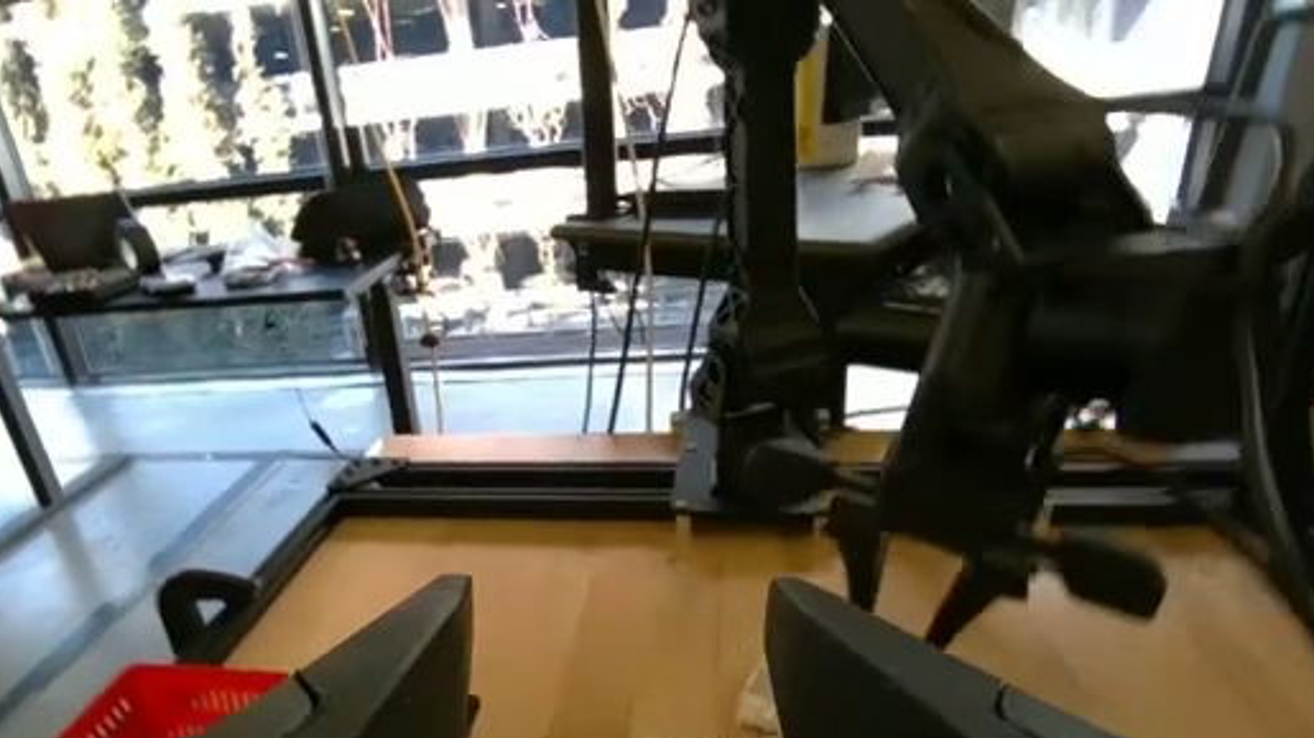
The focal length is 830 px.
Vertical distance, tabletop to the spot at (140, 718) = 1.3 inches.
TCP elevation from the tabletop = 11.6 inches.
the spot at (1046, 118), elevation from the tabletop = 12.1 inches.
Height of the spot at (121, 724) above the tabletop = 1.5 inches.
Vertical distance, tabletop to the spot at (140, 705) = 1.5 inches.
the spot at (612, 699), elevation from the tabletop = 0.0 inches.
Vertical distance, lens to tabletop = 14.3 inches.
